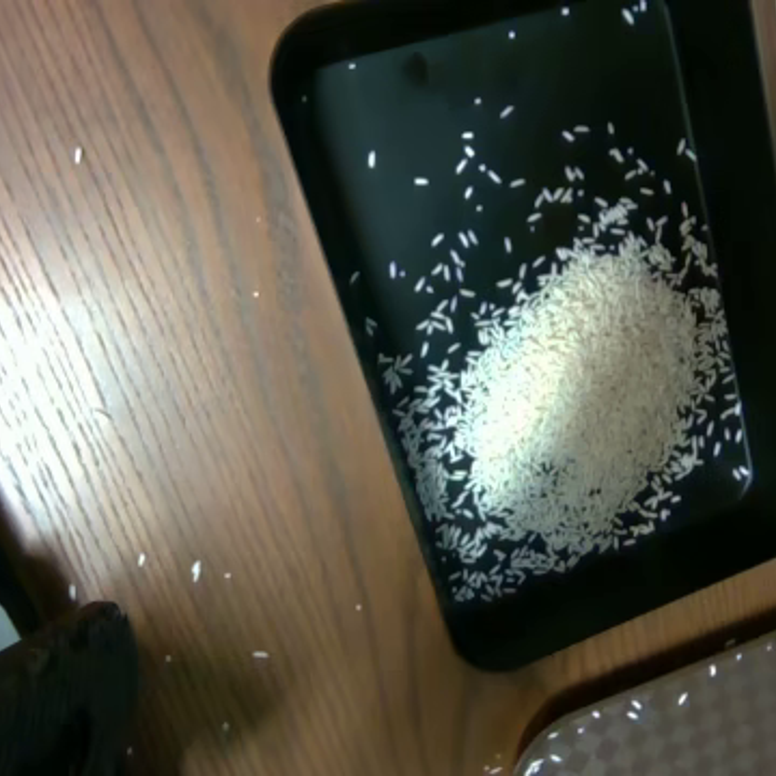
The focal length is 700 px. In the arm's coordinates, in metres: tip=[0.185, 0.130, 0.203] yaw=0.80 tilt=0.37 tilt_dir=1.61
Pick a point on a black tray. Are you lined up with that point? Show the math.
Black tray: pixel (432, 54)
Going straight down, the gripper lands at: (322, 372)
Offset right in the image ≈ 0.046 m
Offset up in the image ≈ 0.129 m
Image right, in the arm's axes = (cos(yaw), sin(yaw)) = (cos(0.80), sin(0.80)) = (0.697, 0.717)
Image up, in the arm's axes = (-sin(yaw), cos(yaw)) = (-0.717, 0.697)
Move = offset right × image right + offset up × image up = 0.046 × (0.697, 0.717) + 0.129 × (-0.717, 0.697) = (-0.060, 0.123) m
Target = tip + move = (0.185, 0.130) + (-0.060, 0.123) = (0.125, 0.253) m
Distance to move = √((-0.060)² + 0.123²) = 0.137 m
Lined up (within 0.02 m)? 0.137 ≥ 0.02, so no
